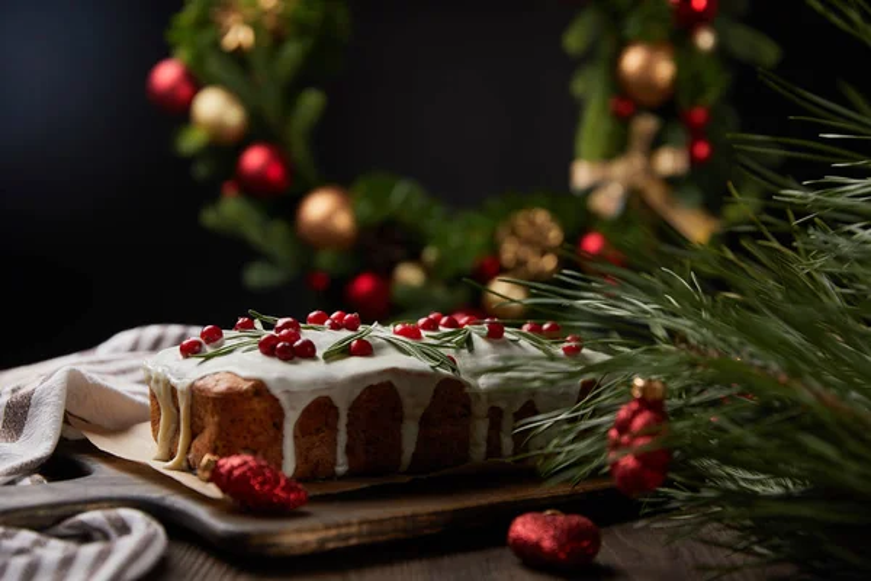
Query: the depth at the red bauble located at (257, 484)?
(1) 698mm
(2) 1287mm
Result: 1
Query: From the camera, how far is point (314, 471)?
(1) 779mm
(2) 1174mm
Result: 1
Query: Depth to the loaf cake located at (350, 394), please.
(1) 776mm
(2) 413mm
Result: 1
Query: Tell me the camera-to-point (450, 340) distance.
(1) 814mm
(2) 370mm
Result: 1
